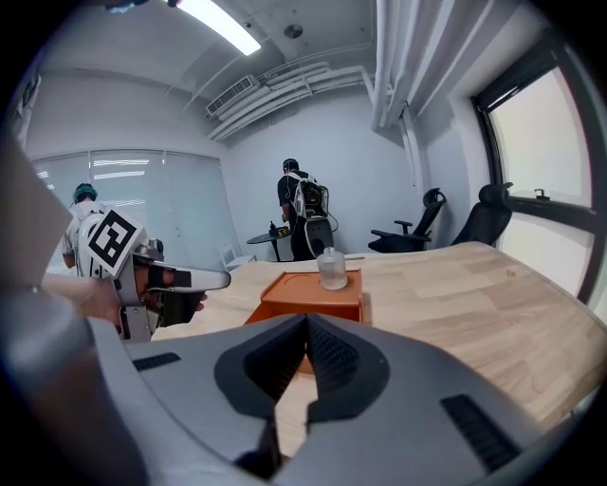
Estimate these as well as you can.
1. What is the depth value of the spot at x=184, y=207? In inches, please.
Estimated at 69 in.
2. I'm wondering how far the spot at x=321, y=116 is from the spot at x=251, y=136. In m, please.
I get 1.32 m.
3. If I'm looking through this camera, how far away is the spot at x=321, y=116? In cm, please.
I'd estimate 179 cm.
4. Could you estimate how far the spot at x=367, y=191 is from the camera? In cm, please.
Looks like 189 cm.
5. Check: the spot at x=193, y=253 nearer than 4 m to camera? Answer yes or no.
yes
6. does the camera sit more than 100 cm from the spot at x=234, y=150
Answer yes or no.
yes
